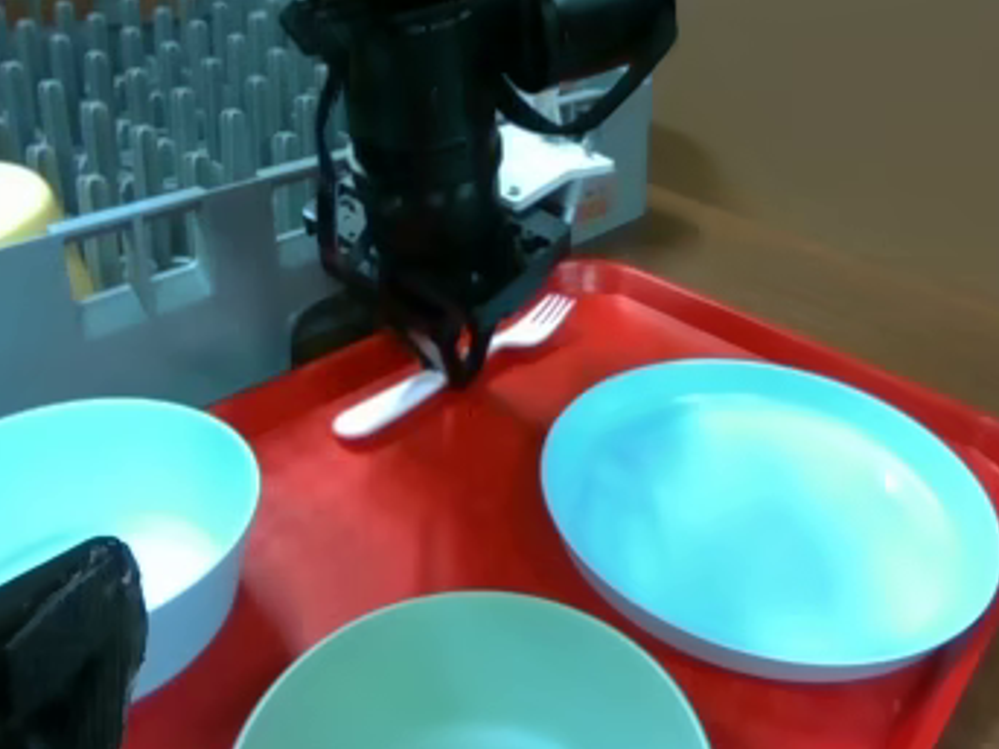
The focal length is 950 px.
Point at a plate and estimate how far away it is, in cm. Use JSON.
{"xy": [770, 514], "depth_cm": 39.2}
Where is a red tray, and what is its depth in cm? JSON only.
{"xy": [403, 517], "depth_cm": 37.4}
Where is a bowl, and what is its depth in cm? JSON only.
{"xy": [129, 470], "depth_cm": 34.5}
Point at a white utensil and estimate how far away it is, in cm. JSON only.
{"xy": [388, 403], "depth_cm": 43.3}
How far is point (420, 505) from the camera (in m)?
0.38
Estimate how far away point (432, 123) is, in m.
0.34
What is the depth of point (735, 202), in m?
0.71
